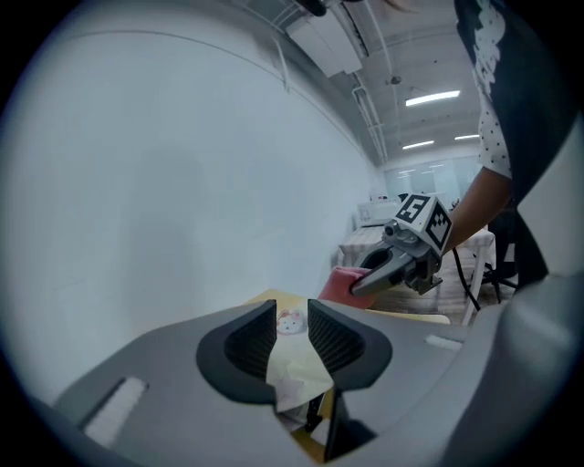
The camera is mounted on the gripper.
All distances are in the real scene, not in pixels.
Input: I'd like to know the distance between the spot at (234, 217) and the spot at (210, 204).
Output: approximately 3.9 in
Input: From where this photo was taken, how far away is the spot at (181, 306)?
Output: approximately 12.5 in
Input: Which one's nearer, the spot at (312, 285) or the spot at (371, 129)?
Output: the spot at (312, 285)
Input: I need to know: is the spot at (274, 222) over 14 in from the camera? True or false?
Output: true
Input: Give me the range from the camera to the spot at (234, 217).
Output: approximately 19.2 in
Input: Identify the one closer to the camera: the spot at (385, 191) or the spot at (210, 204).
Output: the spot at (210, 204)
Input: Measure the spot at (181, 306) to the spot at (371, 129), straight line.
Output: approximately 158.7 in
